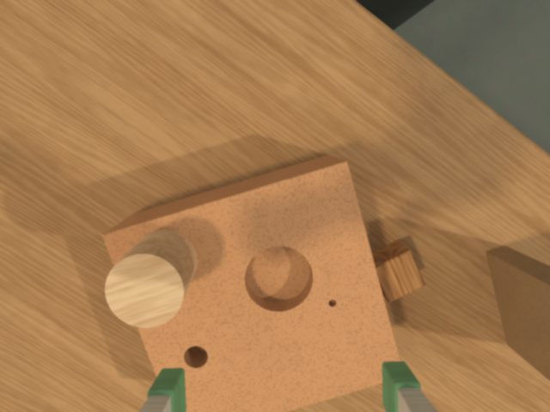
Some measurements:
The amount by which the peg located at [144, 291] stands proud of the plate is 4.6 cm.
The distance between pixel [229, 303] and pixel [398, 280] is 11.0 cm.
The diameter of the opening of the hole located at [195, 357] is 1.3 cm.
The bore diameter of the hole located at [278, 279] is 3.7 cm.
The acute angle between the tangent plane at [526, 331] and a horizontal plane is 90 deg.
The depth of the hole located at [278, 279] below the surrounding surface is 1.4 cm.
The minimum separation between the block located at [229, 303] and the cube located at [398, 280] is 0.4 cm.
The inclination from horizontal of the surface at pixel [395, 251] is 90 deg.
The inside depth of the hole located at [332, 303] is 0.5 cm.
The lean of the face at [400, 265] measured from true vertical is 90 deg.
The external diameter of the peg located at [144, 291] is 3.3 cm.
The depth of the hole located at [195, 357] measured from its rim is 1.6 cm.
